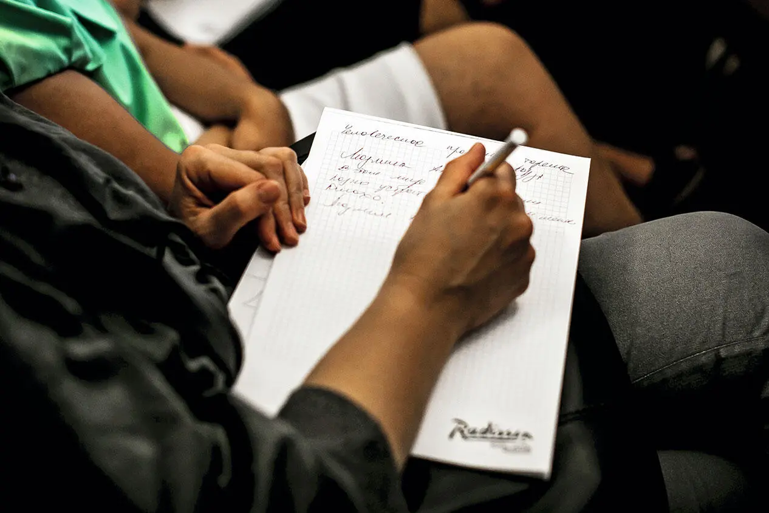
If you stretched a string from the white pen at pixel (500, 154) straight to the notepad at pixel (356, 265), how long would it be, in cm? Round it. That's roughly 15 cm.
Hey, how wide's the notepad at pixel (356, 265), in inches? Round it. My estimate is 9 in.
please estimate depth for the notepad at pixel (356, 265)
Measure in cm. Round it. It's roughly 73 cm from the lens.
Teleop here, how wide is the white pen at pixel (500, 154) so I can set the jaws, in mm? I'd say 9 mm.
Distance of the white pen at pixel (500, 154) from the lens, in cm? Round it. Close to 67 cm.
